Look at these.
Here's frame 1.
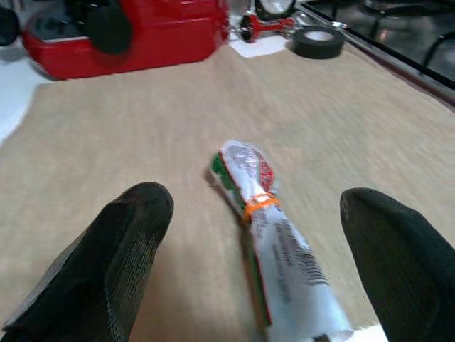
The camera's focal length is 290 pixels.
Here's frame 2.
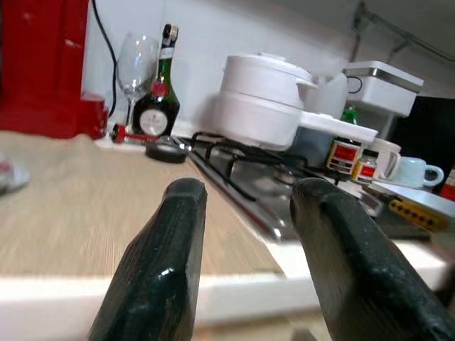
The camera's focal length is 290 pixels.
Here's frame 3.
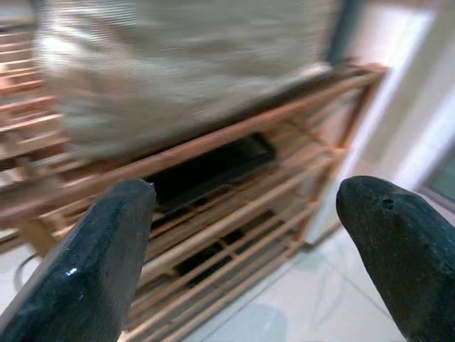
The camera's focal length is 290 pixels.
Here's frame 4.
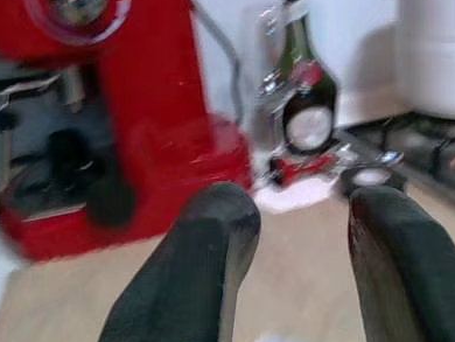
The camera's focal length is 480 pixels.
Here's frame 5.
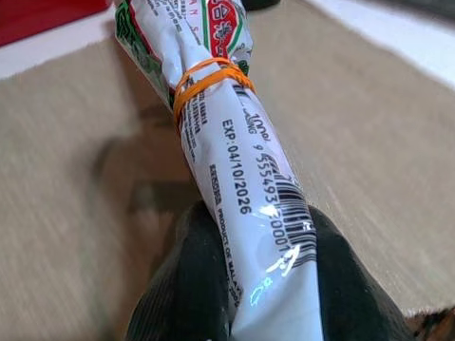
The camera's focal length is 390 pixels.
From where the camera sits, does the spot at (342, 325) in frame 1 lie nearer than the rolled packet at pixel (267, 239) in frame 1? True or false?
True.
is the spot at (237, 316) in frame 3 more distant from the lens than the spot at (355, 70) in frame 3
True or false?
True.
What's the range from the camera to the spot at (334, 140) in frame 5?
242mm.
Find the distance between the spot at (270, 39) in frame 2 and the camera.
Roughly 820mm from the viewpoint.
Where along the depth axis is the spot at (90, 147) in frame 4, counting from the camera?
It's 591mm away.
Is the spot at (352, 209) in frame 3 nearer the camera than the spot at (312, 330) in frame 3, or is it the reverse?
The spot at (352, 209) in frame 3 is closer.
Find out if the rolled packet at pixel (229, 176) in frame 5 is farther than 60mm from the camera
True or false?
True.
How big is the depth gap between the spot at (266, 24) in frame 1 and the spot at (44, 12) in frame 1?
92mm more distance.
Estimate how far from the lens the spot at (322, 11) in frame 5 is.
It's roughly 371mm from the lens.
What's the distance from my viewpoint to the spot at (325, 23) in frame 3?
I'd estimate 381mm.
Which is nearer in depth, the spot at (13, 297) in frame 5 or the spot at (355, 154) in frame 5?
The spot at (13, 297) in frame 5, I think.
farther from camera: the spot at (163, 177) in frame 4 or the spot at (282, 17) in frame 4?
The spot at (282, 17) in frame 4, I'd say.
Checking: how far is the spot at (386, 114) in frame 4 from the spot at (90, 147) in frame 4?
~434mm
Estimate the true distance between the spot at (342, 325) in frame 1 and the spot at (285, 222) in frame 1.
Around 62mm.
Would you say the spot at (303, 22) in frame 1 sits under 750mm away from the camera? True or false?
True.
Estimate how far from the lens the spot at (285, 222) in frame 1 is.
That's 177mm.
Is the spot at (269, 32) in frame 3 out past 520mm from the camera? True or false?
False.
